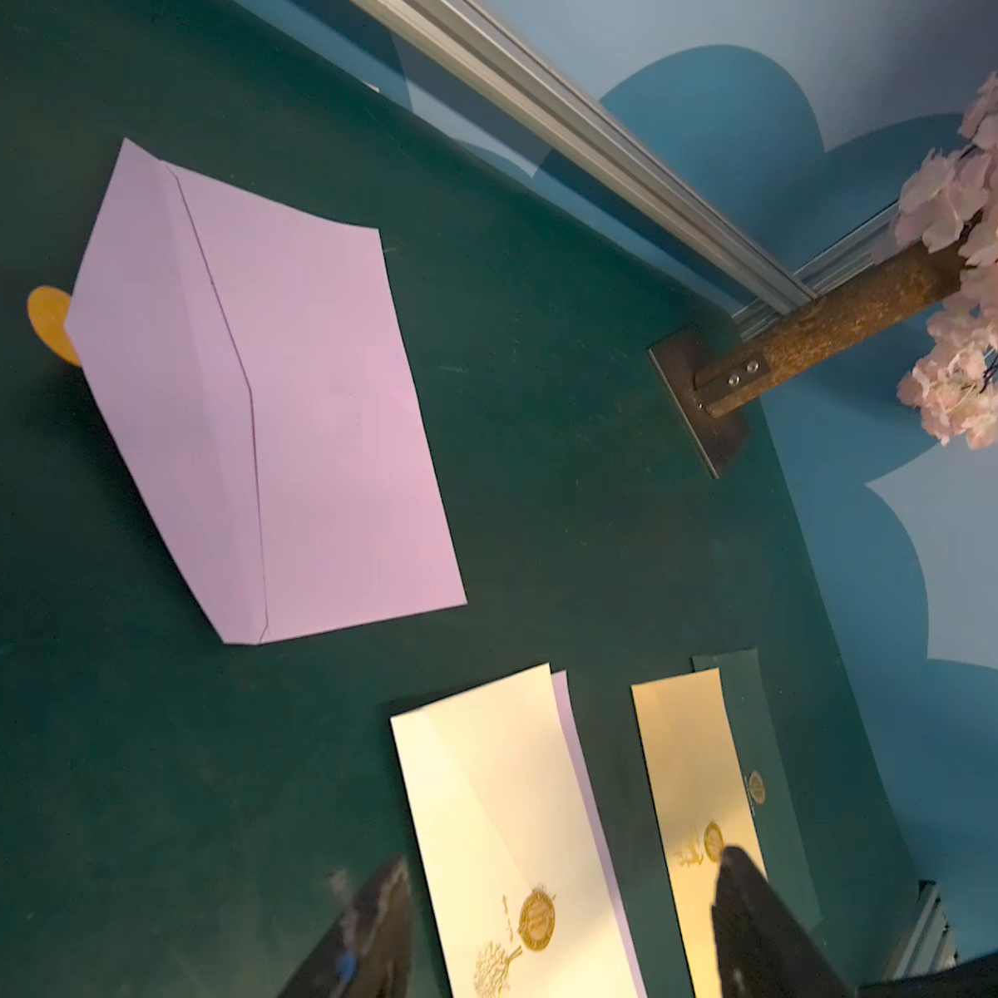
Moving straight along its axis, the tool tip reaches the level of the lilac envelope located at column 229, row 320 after 21 centimeters.
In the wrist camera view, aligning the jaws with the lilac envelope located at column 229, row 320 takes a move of 15 centimeters left and 6 centimeters up.
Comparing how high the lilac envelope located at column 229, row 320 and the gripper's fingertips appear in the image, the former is higher.
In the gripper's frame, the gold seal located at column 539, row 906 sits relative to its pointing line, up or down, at 19 centimeters down.
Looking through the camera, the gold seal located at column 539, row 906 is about 28 centimeters away.
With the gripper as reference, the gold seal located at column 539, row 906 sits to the left.
